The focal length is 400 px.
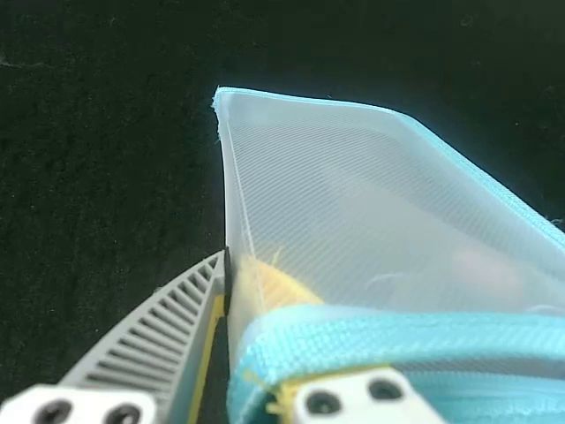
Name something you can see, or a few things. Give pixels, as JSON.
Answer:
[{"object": "pouch", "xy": [353, 213]}]

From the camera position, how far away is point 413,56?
33.2 cm

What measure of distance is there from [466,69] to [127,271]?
0.303 metres

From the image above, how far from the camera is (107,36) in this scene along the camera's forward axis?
0.307m

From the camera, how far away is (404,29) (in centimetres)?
34.7

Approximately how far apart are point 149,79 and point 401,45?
0.676 ft

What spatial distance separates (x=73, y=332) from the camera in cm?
21.0

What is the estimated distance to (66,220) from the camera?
23.8 centimetres

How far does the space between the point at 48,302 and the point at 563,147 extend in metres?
0.365

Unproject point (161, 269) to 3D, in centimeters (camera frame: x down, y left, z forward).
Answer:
(3.6, 6.4, 23.0)

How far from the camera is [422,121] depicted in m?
0.301

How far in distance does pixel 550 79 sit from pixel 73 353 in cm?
40.4

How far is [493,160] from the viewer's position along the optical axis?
0.958ft

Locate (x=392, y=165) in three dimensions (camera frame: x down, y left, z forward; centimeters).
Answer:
(-2.7, -8.0, 26.7)

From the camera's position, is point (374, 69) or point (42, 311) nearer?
point (42, 311)

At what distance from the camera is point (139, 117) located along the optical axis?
10.89 inches
